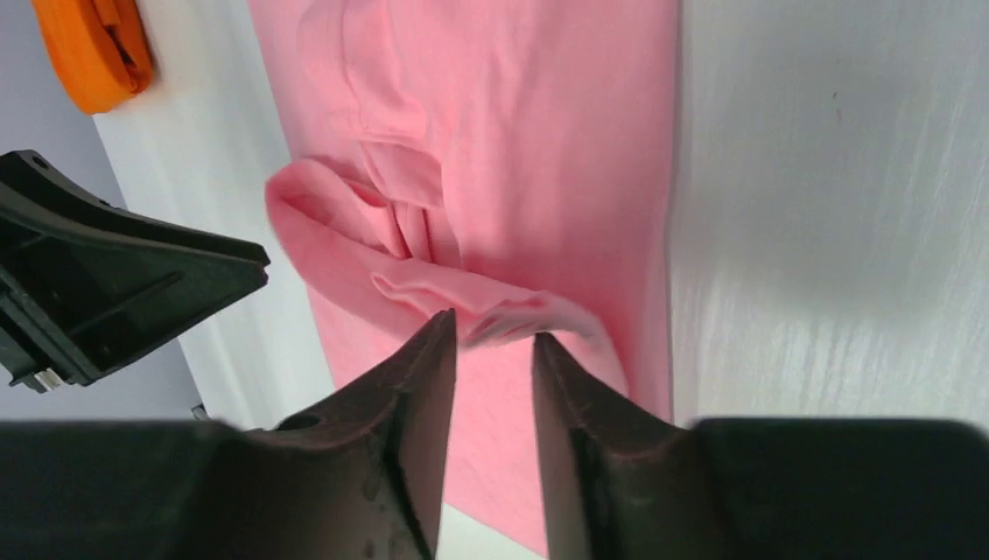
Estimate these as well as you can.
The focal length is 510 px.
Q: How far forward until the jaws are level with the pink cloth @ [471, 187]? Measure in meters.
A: 0.070
